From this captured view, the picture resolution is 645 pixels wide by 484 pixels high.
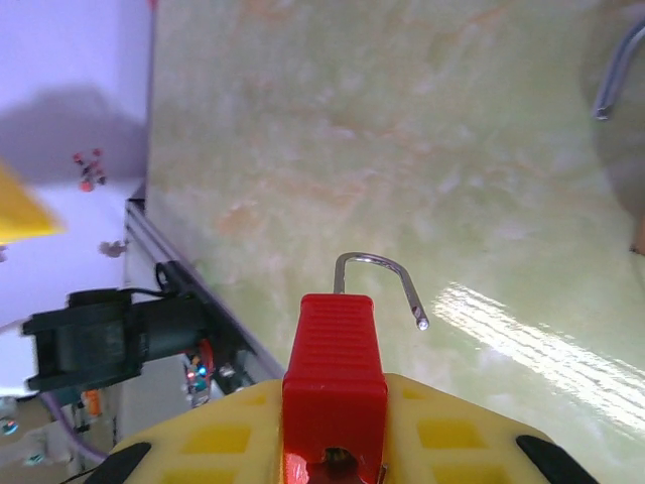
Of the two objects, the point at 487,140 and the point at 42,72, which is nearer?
the point at 487,140

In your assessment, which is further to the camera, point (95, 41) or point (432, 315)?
point (95, 41)

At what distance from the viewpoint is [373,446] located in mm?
75

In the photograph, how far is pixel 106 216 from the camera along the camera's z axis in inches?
25.38

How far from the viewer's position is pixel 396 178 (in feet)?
0.72

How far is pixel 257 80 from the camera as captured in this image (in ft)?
1.06

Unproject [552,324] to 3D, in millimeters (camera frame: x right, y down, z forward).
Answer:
(95, 34, 162)

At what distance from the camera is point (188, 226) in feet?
1.50

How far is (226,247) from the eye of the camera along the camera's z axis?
1.269 feet

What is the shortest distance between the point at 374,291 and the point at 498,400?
0.09 metres

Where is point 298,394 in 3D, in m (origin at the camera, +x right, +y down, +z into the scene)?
(-0.005, 0.028, 0.073)

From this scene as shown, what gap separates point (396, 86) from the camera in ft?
0.71

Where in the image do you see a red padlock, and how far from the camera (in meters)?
(333, 363), 0.081 meters

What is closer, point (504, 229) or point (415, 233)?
point (504, 229)

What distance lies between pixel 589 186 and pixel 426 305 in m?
0.09

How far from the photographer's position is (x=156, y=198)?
1.773 ft

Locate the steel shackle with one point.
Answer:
(378,258)

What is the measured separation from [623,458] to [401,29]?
0.717ft

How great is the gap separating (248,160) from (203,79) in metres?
0.13
